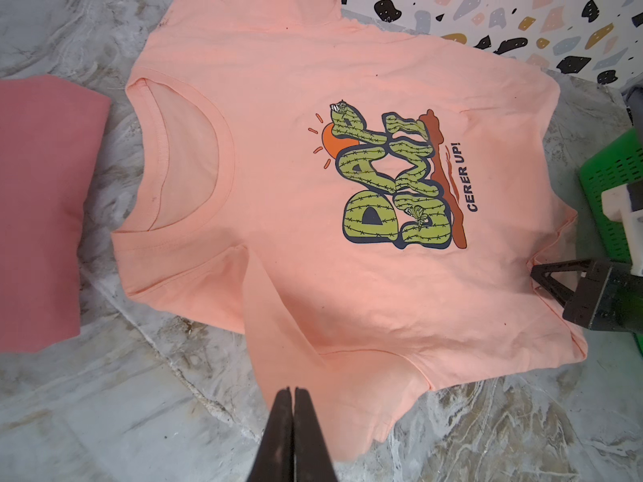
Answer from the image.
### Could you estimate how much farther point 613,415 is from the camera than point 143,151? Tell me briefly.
Roughly 9.1 cm farther from the camera.

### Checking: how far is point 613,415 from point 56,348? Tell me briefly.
approx 61.5 cm

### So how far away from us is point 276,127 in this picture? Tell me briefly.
Depth: 33.6 cm.

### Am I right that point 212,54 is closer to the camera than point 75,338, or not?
no

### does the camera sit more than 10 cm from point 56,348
yes

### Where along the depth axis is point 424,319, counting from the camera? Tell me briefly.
Point 424,319 sits about 32.0 cm away.

